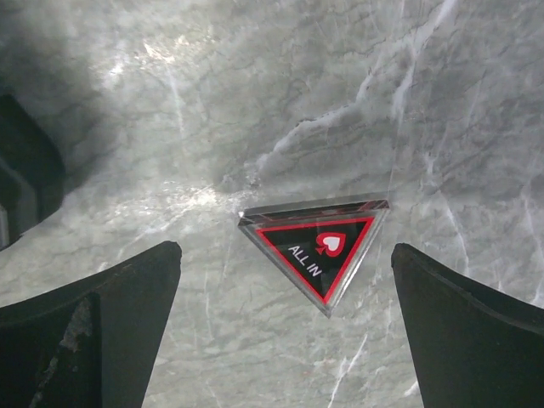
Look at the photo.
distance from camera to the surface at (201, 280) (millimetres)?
Around 205 mm.
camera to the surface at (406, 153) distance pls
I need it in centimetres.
Around 15.9 cm.
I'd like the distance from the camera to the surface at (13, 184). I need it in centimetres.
Around 14.1 cm.
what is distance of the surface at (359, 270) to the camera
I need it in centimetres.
Around 19.0 cm.
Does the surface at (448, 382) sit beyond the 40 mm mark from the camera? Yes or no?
Yes.
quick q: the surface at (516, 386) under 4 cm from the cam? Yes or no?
No.
